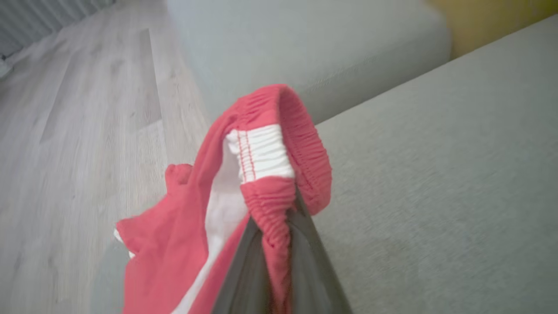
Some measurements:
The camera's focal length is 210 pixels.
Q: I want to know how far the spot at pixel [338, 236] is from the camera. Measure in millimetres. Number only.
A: 206
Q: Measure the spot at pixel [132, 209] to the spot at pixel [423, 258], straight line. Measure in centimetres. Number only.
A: 87.3
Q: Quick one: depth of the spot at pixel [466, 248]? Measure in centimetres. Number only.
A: 17.5
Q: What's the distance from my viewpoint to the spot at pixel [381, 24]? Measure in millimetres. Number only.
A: 426
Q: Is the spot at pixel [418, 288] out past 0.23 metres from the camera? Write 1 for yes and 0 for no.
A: 0
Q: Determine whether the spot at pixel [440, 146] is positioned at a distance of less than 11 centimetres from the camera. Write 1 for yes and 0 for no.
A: 0
